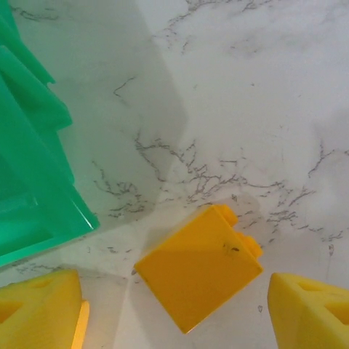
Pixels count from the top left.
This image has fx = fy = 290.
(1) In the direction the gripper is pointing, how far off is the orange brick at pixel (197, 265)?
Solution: 0.6in.
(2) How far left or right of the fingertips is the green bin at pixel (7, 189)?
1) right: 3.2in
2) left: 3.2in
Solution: 2
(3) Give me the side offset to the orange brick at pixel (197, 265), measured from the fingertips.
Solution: Right: 0.3in.
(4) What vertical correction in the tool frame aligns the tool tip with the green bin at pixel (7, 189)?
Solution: Up: 0.3in.
